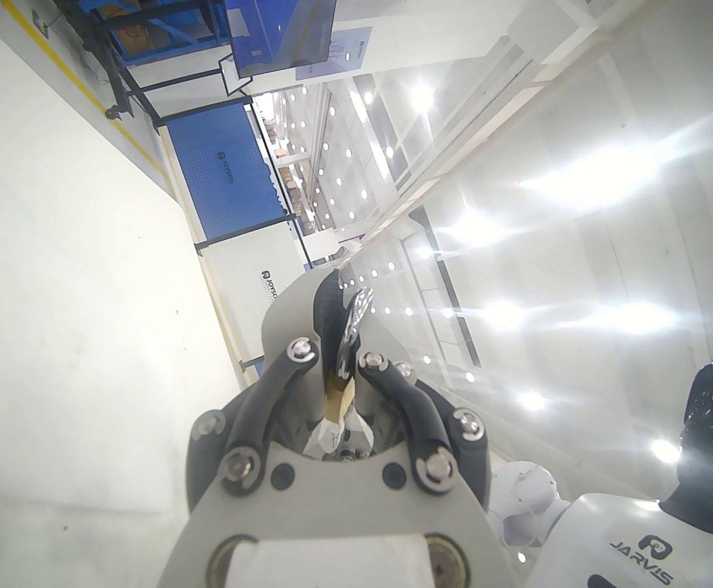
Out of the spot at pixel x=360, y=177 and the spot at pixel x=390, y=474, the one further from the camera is the spot at pixel x=360, y=177.
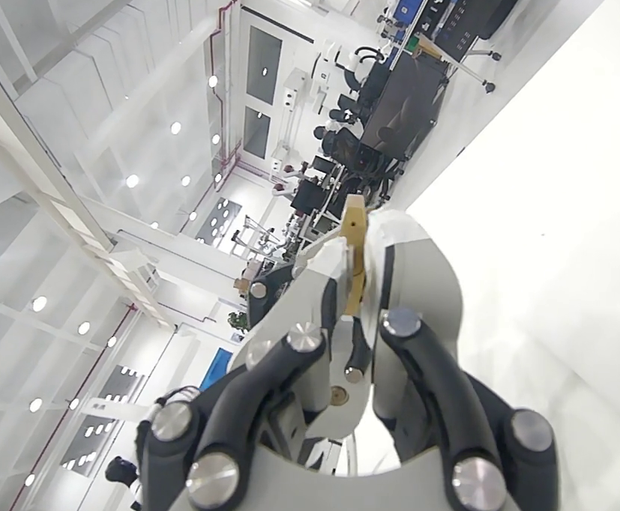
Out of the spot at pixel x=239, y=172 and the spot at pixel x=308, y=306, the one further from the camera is the spot at pixel x=239, y=172.
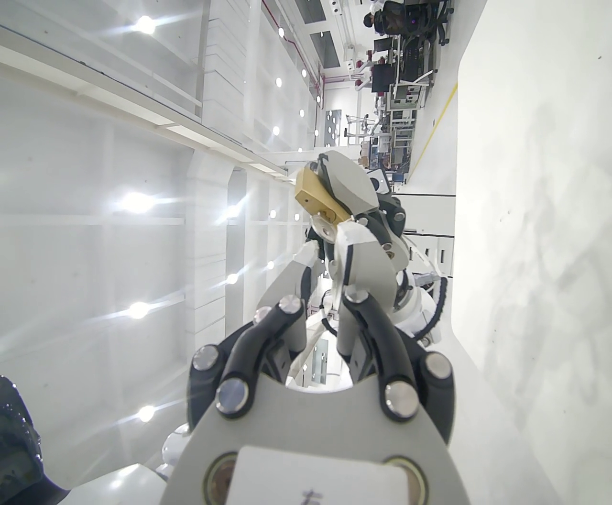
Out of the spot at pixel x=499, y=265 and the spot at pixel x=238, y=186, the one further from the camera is the spot at pixel x=238, y=186.
